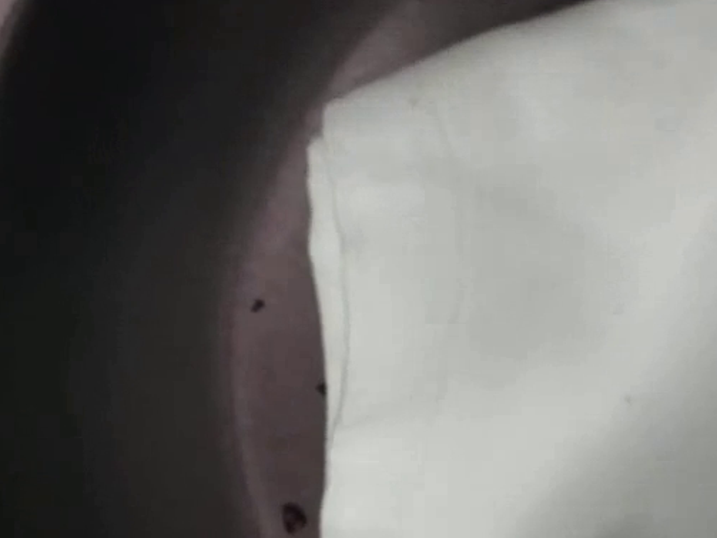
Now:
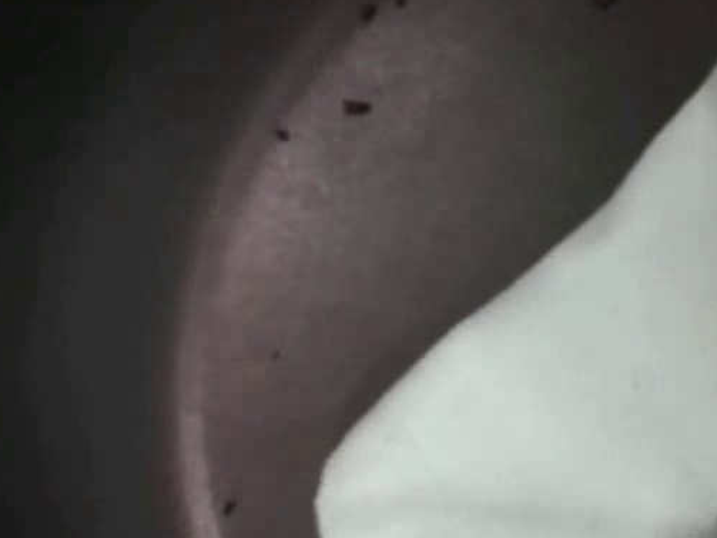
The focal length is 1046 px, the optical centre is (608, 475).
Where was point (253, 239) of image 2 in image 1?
[368, 77]
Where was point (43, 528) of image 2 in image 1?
[103, 263]
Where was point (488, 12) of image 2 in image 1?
out of view
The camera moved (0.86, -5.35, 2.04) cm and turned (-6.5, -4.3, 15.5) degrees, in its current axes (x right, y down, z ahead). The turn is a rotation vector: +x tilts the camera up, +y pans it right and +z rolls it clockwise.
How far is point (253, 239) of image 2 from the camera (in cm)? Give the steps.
In image 1: (368, 77)
Lens distortion: small
With the camera's turn undone = (368, 77) rotated by (6.5, 4.3, -15.5) degrees = (323, 17)
Disparity in y = 17 - 239 = -222 px
Pixels from centre = 17 - 475 = -458 px
Depth = (focal length × move down - pixels from centre × move ahead) / disparity = (1046 × (-5.35) - (-458) × 2.04) / (-222) = (-5596.1 - (-934.32)) / (-222) = -4661.78 / (-222) = 21.0 cm
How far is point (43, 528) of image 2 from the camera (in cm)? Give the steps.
In image 1: (103, 263)
Lens distortion: small
With the camera's turn undone = (103, 263) rotated by (6.5, 4.3, -15.5) degrees = (133, 280)
Disparity in y = 280 - 528 = -248 px
Pixels from centre = 280 - 475 = -195 px
Depth = (focal length × move down - pixels from centre × move ahead) / disparity = (1046 × (-5.35) - (-195) × 2.04) / (-248) = (-5596.1 - (-397.8)) / (-248) = -5198.3 / (-248) = 21.0 cm
